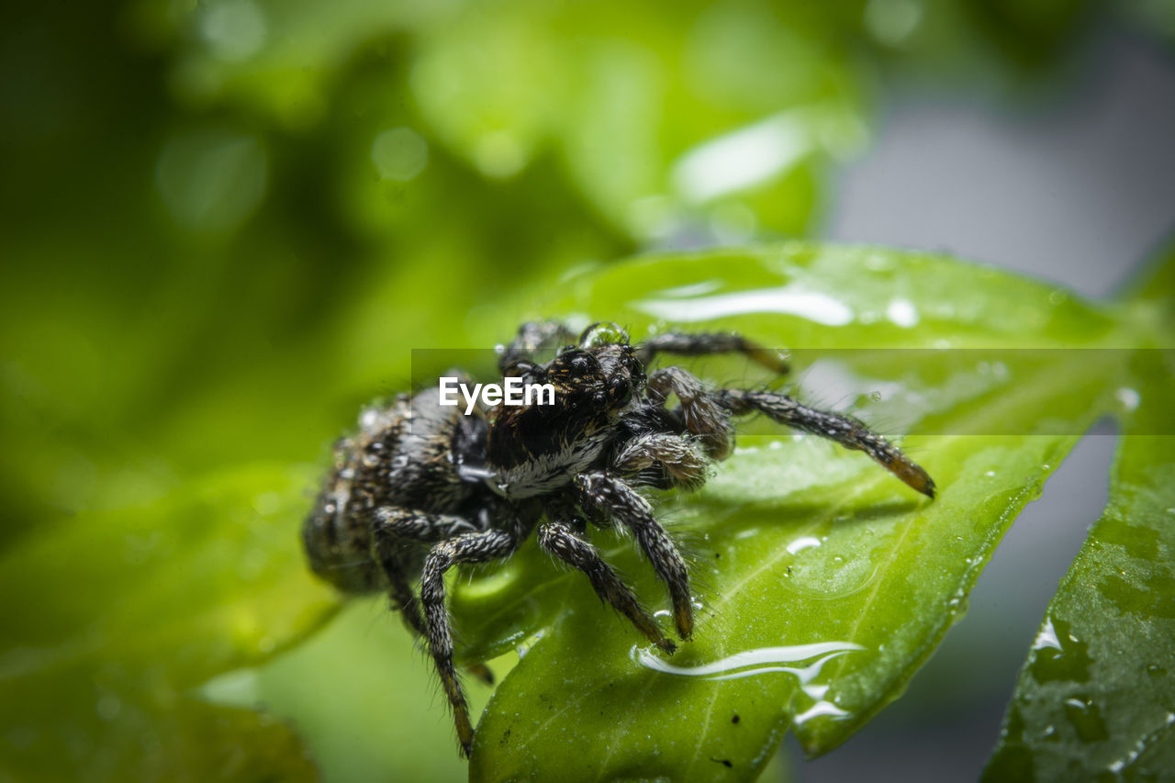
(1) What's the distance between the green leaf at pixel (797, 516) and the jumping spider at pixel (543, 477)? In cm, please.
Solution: 0.5 cm.
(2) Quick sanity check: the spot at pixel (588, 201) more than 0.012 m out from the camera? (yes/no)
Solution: Yes.
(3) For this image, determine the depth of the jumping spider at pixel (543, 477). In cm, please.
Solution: 1.7 cm.
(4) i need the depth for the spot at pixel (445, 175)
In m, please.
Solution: 0.022 m.
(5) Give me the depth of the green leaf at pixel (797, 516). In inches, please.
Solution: 0.6 in.
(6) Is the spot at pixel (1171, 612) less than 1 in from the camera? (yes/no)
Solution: Yes.
